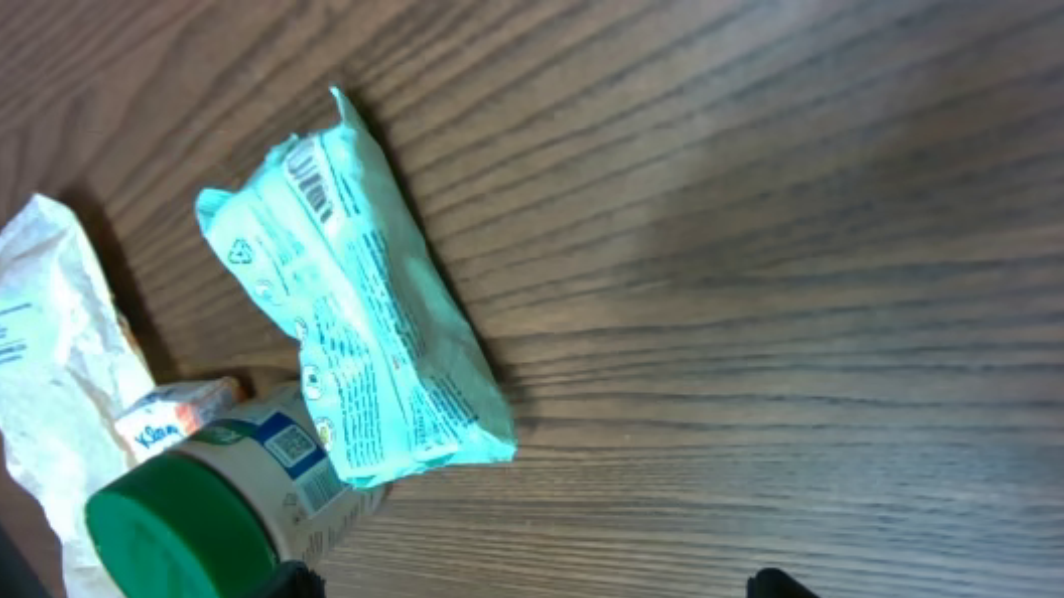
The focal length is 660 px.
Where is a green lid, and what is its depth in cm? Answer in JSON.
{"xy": [176, 530], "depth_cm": 19.6}
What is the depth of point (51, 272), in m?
0.283
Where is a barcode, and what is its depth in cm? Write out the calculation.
Location: (301, 162)
Edge pixels: (297, 146), (319, 223)
Size in pixels = sqrt((319 - 297)^2 + (223 - 146)^2) = 80 px
True size ≈ 2.4 cm
Depth = focal length * true size / size in pixels = 660 * 2.4 / 80 = 19.8 cm
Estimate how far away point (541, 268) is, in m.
0.199
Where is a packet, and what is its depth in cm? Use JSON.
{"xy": [315, 238], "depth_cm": 20.4}
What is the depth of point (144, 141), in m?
0.253
